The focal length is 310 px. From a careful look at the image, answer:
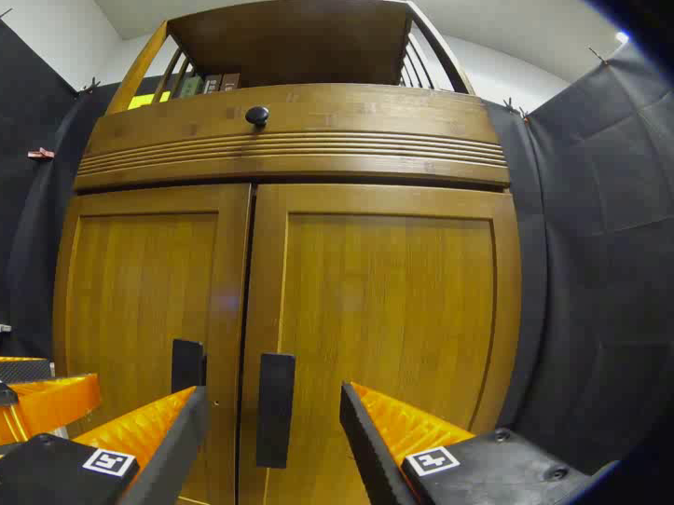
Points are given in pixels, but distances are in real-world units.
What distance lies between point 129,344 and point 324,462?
25.6 centimetres

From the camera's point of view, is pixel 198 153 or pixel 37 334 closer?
pixel 198 153

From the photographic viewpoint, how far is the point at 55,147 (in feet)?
2.058

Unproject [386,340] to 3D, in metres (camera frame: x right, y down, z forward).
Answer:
(0.048, 0.090, 0.260)

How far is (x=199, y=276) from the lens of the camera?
269 mm

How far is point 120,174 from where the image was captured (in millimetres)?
284

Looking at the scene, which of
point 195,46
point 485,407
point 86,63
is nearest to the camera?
point 485,407

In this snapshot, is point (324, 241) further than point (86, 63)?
No

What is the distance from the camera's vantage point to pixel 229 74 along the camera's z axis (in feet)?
2.102

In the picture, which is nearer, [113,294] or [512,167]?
[113,294]

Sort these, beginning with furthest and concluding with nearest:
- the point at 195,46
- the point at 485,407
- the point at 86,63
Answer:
the point at 86,63 → the point at 195,46 → the point at 485,407

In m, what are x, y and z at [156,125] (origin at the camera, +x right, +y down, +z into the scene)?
(-0.225, -0.192, 0.302)

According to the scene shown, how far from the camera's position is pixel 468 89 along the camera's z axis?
0.339m

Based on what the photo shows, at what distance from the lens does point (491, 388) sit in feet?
0.815

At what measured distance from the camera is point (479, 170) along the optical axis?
0.959 ft

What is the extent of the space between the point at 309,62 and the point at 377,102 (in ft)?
1.590

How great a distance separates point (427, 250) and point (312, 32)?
63.9 cm

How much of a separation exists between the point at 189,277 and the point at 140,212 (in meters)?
0.107

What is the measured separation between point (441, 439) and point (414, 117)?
0.340m

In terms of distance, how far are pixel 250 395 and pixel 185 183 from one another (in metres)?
0.266

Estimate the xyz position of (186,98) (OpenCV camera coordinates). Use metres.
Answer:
(-0.190, -0.240, 0.315)

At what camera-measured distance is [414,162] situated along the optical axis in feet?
0.962

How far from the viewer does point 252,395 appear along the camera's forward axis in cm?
24.6
